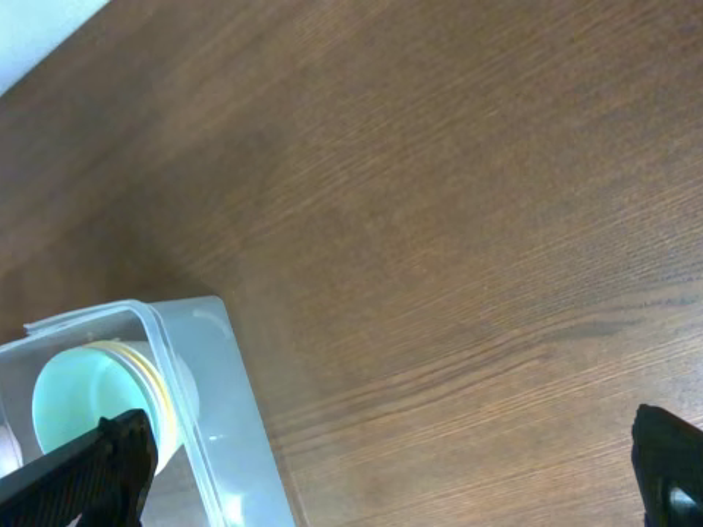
To land the fingertips on the container near 218,483, translate the gripper 4.3 in left, 7.7 in down and 6.0 in forward.
